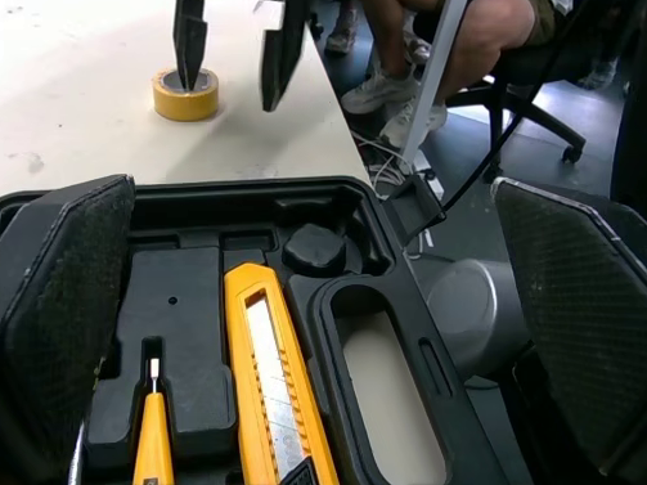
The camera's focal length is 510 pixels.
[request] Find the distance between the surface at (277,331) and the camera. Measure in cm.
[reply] 21.2 cm
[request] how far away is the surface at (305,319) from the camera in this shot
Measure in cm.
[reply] 21.4 cm
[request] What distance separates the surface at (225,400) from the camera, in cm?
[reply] 18.7 cm
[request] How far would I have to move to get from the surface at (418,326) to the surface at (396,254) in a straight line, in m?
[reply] 0.042 m
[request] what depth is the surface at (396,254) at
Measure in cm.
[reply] 24.2 cm
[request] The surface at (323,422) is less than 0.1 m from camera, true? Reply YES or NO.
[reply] NO
